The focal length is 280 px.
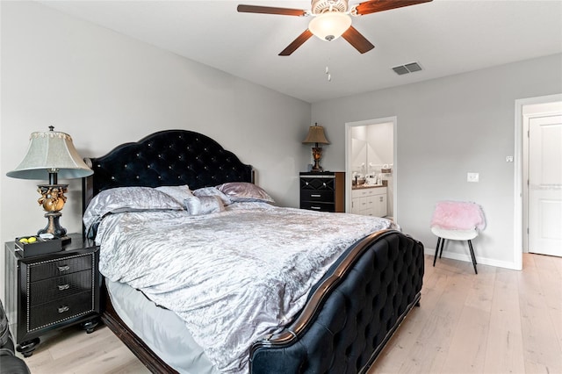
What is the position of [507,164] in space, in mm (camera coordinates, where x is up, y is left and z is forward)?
(282, -2844, 3531)

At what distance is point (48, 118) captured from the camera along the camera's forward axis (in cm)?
235

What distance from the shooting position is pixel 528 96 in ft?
11.1

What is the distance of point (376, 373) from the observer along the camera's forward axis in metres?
1.67

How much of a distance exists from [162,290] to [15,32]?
2393 millimetres

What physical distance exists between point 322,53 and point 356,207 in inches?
126

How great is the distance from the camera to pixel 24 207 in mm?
2252

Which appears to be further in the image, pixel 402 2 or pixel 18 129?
pixel 18 129

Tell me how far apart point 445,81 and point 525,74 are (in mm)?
853

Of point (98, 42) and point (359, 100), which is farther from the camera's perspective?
point (359, 100)

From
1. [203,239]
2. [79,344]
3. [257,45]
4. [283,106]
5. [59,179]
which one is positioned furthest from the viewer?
[283,106]

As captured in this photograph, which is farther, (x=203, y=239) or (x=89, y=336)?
(x=89, y=336)

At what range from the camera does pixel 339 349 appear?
4.16 ft

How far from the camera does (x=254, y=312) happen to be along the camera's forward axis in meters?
1.07

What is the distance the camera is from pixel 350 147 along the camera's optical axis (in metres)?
5.02

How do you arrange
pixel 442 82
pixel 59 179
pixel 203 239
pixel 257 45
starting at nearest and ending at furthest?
pixel 203 239 → pixel 59 179 → pixel 257 45 → pixel 442 82

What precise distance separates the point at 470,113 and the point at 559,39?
3.53ft

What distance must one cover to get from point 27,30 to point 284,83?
9.42 feet

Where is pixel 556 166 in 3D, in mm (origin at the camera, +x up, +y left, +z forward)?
(287, -3834, 3910)

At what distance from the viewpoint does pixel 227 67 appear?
140 inches

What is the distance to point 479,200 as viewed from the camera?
12.2 ft

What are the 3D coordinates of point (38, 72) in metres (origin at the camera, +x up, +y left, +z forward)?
(0.94, 1.98, 2.29)

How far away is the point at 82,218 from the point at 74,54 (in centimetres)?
144
